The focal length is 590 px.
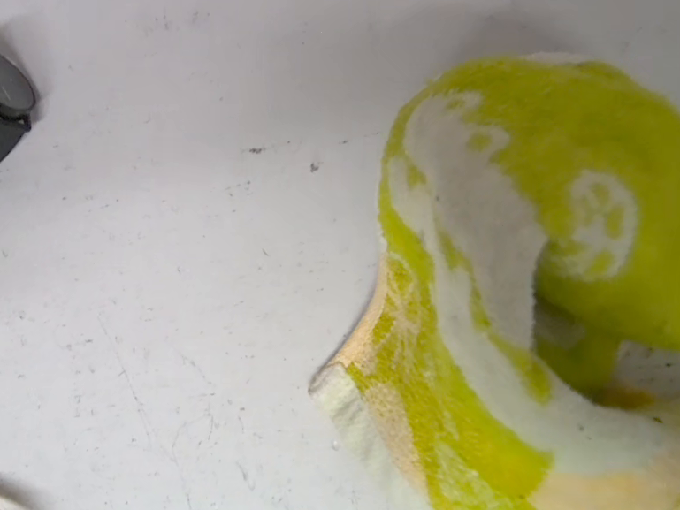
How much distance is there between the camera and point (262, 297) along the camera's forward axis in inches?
10.96

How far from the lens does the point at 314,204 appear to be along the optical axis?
280mm

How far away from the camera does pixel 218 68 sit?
0.292m

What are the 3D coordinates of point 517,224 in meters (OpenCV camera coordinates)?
(0.039, -0.006, 0.152)

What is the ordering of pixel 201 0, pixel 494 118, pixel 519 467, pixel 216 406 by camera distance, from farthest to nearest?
pixel 201 0 → pixel 216 406 → pixel 494 118 → pixel 519 467

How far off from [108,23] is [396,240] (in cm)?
19.1

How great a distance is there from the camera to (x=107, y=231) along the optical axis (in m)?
0.289

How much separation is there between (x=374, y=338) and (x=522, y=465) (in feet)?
0.334

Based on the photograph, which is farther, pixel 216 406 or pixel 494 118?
pixel 216 406

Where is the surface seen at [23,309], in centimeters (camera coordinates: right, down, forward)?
(-16.9, 2.7, 29.0)

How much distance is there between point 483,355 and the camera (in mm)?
156

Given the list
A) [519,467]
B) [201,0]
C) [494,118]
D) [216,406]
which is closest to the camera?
[519,467]

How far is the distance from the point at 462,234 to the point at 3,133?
0.233 meters

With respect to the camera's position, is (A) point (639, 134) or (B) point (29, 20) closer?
(A) point (639, 134)

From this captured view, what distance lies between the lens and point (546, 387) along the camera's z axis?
0.483 feet

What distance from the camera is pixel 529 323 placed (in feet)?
0.485

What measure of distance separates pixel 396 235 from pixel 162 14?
0.551ft

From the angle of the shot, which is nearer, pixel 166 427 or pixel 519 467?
pixel 519 467

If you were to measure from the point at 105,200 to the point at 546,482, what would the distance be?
0.228 meters

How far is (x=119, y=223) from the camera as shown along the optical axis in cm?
28.9

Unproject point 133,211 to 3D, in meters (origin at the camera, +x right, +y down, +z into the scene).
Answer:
(-0.106, -0.021, 0.289)

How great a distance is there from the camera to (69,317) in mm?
287

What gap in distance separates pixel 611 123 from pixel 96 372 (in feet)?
0.769
